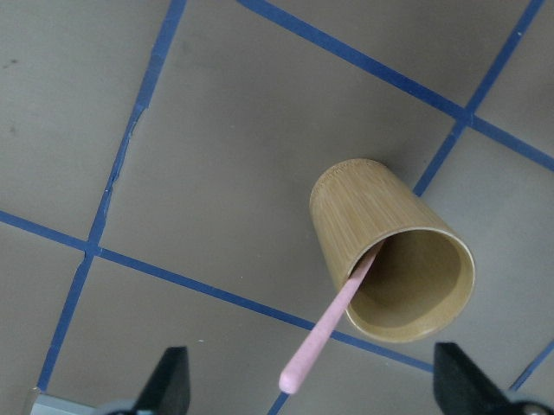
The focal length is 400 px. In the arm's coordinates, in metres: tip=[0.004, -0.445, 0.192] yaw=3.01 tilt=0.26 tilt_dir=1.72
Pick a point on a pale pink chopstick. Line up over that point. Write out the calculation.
Pale pink chopstick: at (295, 372)
Spot straight below the gripper: (308, 352)
Offset right in the image ≈ -0.006 m
Offset up in the image ≈ 0.001 m
Image right, in the arm's axes = (cos(yaw), sin(yaw)) = (cos(3.01), sin(3.01)) = (-0.991, 0.131)
Image up, in the arm's axes = (-sin(yaw), cos(yaw)) = (-0.131, -0.991)
Move = offset right · image right + offset up · image up = -0.006 · (-0.991, 0.131) + 0.001 · (-0.131, -0.991) = (0.006, -0.002) m
New position = tip + move = (0.004, -0.445) + (0.006, -0.002) = (0.010, -0.447) m
Length of the move = √(0.006² + (-0.002)²) = 0.006 m
Lined up already (within 0.02 m)? 0.006 < 0.02, so yes
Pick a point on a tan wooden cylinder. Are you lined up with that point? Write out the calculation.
Tan wooden cylinder: at (416, 289)
Spot straight below the gripper: (308, 352)
Offset right in the image ≈ 0.089 m
Offset up in the image ≈ -0.041 m (measured parallel to the ground, though from here the point appears above the landing spot)
Image right, in the arm's axes = (cos(yaw), sin(yaw)) = (cos(3.01), sin(3.01)) = (-0.991, 0.131)
Image up, in the arm's axes = (-sin(yaw), cos(yaw)) = (-0.131, -0.991)
Move = offset right · image right + offset up · image up = 0.089 · (-0.991, 0.131) + (-0.041) · (-0.131, -0.991) = (-0.083, 0.052) m
New position = tip + move = (0.004, -0.445) + (-0.083, 0.052) = (-0.079, -0.393) m
Length of the move = √((-0.083)² + 0.052²) = 0.098 m
Lined up (within 0.02 m)? 0.098 ≥ 0.02, so no
